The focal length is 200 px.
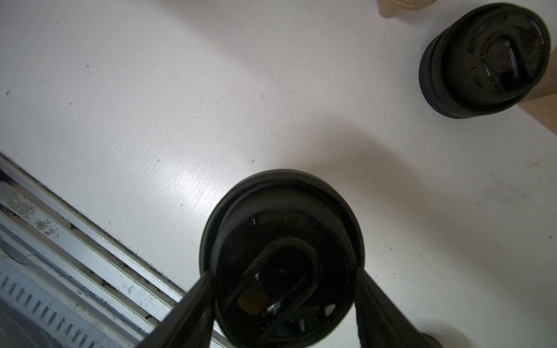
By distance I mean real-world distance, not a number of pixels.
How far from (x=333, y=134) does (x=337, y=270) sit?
149mm

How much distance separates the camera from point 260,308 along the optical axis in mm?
91

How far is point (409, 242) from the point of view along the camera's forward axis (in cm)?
21.7

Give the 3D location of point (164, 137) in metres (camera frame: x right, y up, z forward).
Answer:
(-0.135, 0.034, 0.218)

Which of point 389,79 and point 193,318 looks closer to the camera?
point 193,318

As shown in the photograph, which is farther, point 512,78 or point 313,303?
point 512,78

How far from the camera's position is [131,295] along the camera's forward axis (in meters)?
0.225

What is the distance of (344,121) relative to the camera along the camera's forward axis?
0.697ft

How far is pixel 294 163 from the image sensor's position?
0.216 meters

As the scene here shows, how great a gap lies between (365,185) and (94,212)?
0.309 m

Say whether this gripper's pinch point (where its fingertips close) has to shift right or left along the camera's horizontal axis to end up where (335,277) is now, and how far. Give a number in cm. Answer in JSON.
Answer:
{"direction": "right", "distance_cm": 2.5}

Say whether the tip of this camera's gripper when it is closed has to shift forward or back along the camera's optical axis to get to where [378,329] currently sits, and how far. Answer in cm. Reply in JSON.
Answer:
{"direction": "back", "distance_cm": 2.0}

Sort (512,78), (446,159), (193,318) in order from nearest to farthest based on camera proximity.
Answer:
1. (193,318)
2. (512,78)
3. (446,159)

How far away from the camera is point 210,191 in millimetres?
220

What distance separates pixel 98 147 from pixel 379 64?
0.323 metres

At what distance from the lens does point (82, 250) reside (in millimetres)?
225

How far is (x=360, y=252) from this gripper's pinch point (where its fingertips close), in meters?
0.042

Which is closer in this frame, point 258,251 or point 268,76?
point 258,251

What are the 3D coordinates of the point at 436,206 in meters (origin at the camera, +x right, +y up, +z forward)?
(0.166, -0.038, 0.214)

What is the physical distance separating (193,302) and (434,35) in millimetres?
293

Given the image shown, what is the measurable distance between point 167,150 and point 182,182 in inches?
1.48

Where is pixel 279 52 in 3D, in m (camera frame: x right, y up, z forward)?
(-0.006, 0.118, 0.211)

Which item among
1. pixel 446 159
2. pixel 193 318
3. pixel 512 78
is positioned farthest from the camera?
pixel 446 159

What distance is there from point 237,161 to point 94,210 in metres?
0.175

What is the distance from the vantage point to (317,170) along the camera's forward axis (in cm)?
21.5

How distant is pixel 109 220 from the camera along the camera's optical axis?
8.83 inches

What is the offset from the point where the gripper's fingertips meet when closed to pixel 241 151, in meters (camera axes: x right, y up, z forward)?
(-0.046, 0.069, 0.122)
